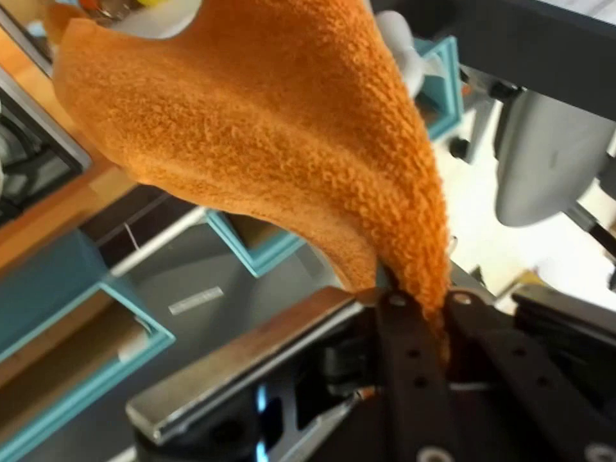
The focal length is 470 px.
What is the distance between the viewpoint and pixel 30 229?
1.516 ft

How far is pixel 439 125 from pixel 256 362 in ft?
1.38

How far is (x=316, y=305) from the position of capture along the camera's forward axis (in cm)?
12.2

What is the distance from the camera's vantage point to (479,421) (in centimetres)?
8.5

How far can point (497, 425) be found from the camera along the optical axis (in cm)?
8.4

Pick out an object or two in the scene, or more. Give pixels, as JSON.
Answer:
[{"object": "towel", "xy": [256, 122]}]

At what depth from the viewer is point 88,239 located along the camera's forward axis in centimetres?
45.9

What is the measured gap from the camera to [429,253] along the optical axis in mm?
131

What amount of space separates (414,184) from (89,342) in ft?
1.28

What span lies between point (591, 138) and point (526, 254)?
1621mm

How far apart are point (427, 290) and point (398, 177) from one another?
0.03 meters

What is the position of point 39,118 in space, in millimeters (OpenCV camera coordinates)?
(-226, -95, 410)

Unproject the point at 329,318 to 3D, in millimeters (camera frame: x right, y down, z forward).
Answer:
(5, 21, 115)

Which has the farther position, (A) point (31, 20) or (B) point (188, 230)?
(B) point (188, 230)

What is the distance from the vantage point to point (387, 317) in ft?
0.37

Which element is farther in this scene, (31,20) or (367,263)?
(31,20)

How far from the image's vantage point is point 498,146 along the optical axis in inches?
45.43

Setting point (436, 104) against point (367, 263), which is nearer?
point (367, 263)
